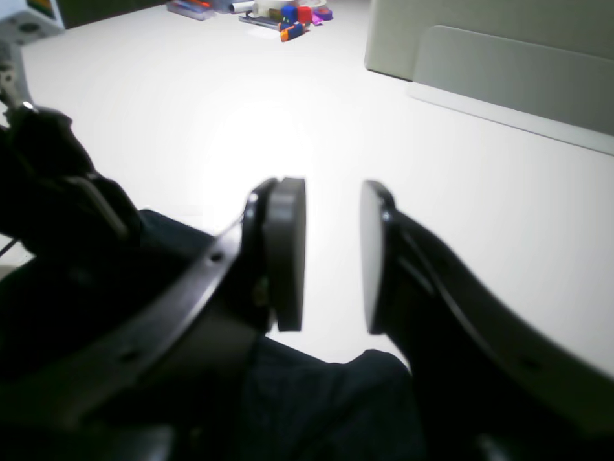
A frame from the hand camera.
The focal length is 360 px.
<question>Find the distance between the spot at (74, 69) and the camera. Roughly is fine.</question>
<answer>Around 61 cm.</answer>
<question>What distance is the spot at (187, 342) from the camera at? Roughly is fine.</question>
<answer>6 cm or so.</answer>
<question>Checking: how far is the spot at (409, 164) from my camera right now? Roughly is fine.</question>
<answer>Looks like 44 cm.</answer>
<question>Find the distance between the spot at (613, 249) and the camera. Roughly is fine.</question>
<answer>About 34 cm from the camera.</answer>
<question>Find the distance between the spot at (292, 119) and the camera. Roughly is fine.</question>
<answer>It's roughly 51 cm from the lens.</answer>
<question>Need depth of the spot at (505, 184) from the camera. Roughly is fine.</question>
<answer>About 41 cm from the camera.</answer>
